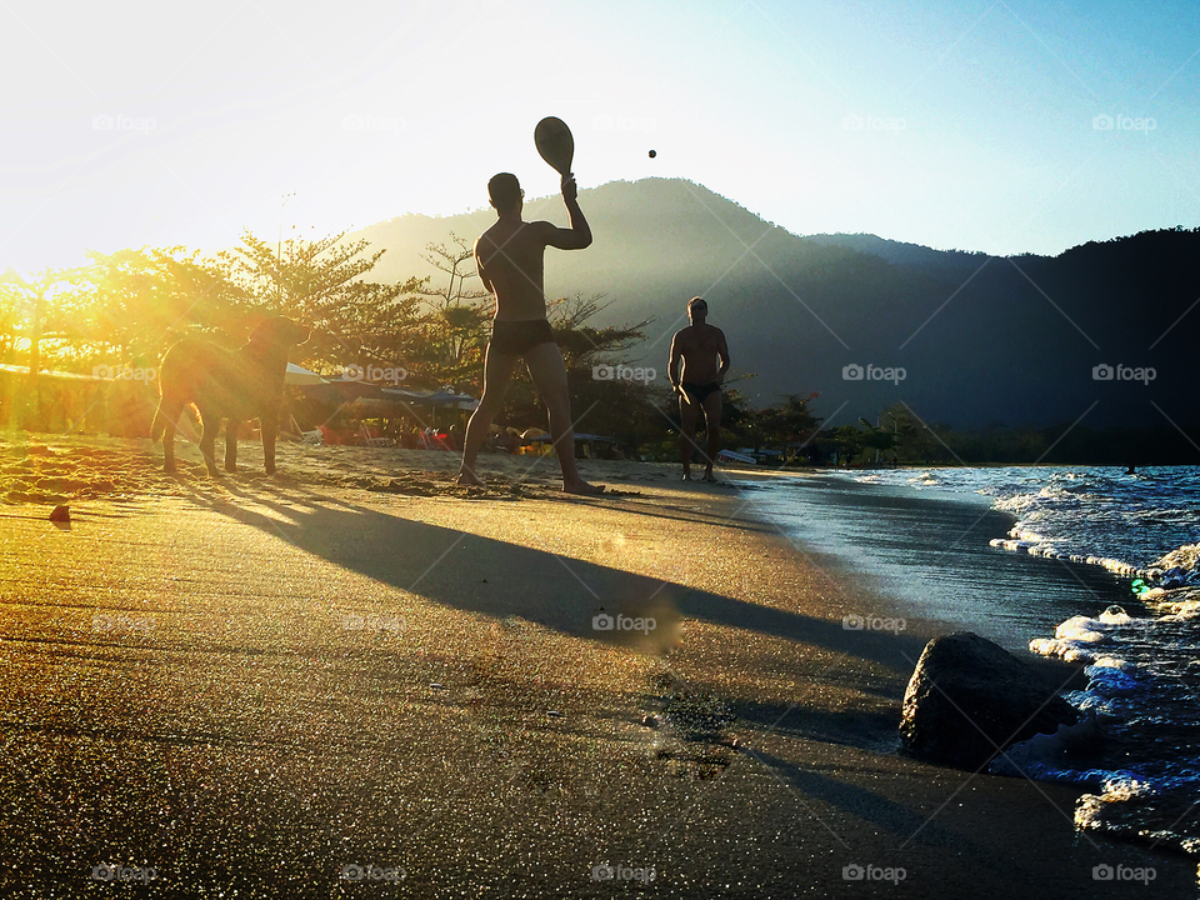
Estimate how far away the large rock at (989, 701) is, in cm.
189.9
